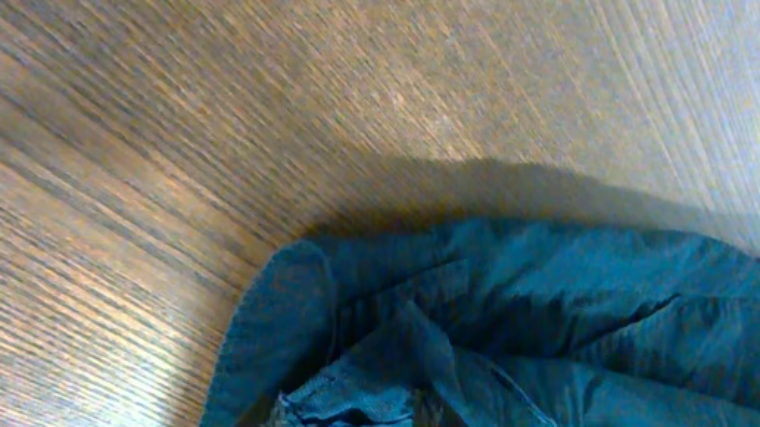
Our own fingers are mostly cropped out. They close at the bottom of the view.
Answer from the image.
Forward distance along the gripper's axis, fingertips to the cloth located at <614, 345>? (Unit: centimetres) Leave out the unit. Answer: 10.9
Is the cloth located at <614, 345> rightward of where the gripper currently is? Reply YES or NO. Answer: YES
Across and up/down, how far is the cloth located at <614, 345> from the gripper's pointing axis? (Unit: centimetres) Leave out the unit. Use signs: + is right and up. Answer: [12.3, -6.9]
